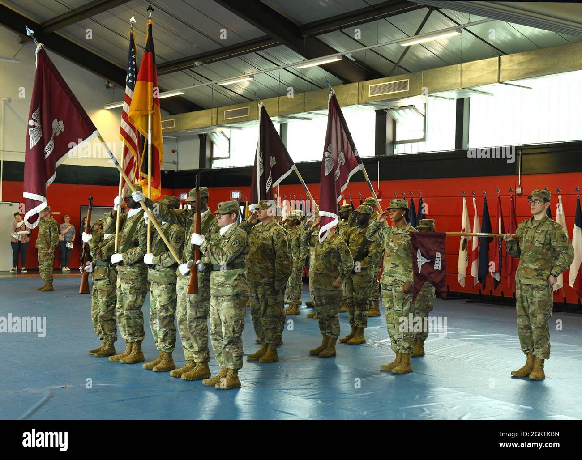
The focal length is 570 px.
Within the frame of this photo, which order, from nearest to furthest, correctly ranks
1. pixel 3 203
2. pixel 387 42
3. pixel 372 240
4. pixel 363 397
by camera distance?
pixel 363 397 < pixel 372 240 < pixel 387 42 < pixel 3 203

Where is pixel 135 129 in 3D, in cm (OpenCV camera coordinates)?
(-168, -108, 615)

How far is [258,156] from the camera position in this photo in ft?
24.4

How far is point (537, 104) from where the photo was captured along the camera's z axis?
444 inches

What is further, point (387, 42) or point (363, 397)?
point (387, 42)

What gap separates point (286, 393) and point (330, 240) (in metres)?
2.36

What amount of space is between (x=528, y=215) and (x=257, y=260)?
7.01m

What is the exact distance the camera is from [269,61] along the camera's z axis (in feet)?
46.7

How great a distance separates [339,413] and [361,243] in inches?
139

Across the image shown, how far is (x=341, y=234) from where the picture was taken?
812 cm

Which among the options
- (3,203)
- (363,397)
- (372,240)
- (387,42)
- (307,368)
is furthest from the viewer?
(3,203)

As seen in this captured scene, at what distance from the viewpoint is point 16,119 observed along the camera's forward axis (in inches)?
658

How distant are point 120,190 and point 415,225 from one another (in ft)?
26.3

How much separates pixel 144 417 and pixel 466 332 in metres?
5.50

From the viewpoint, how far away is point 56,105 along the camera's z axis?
18.4 ft

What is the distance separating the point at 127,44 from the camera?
16.2 metres

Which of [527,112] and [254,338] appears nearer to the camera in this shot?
[254,338]

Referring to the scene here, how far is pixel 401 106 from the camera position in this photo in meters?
13.0

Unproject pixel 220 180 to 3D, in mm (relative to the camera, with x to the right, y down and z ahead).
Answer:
(-2268, -1581, 18188)

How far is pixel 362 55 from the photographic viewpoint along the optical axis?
12.9m

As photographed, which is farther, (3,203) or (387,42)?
(3,203)

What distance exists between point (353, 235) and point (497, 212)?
4.87 m

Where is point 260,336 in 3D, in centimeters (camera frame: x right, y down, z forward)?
(-36, 124, 666)
